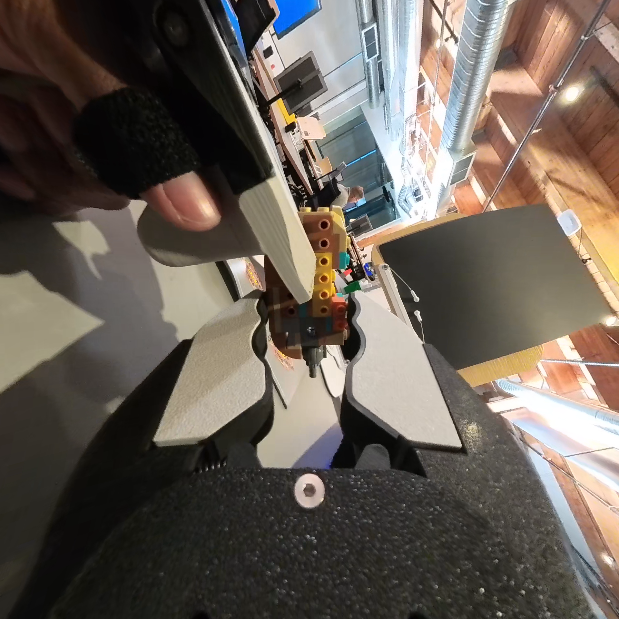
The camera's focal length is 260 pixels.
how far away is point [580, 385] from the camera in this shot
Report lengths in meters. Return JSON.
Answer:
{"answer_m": 3.97}
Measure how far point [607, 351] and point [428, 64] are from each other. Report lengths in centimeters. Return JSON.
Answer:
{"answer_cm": 501}
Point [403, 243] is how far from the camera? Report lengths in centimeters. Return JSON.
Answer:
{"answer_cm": 55}
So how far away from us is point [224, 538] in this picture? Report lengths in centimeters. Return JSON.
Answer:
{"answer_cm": 4}
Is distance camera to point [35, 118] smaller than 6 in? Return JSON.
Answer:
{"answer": true}
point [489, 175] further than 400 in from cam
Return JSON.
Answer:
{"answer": false}
